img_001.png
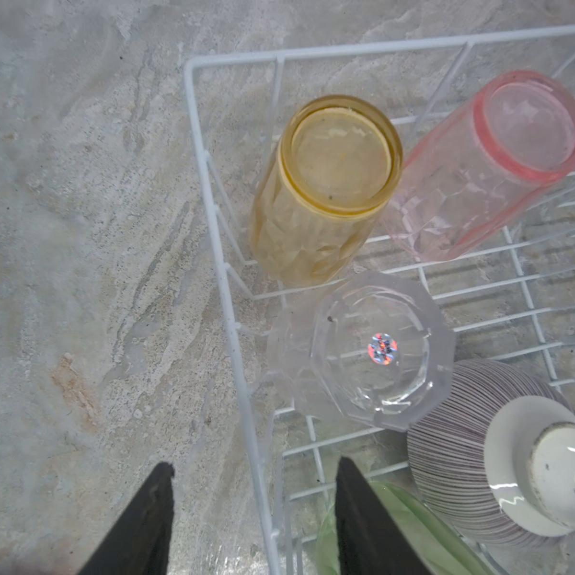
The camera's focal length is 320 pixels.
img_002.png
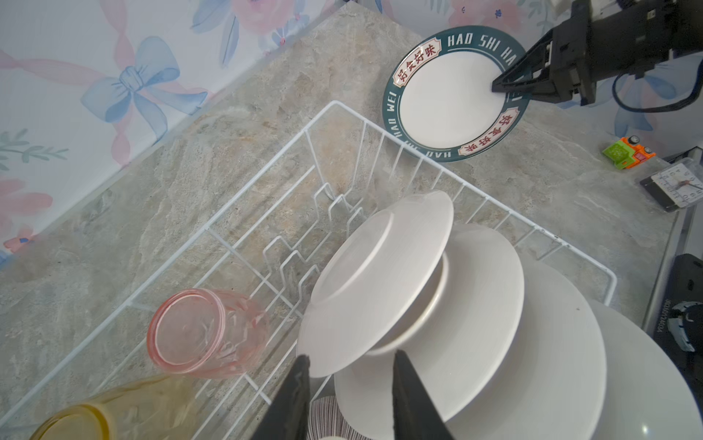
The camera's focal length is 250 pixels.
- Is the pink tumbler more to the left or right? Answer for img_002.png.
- Left
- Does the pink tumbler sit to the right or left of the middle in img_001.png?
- Right
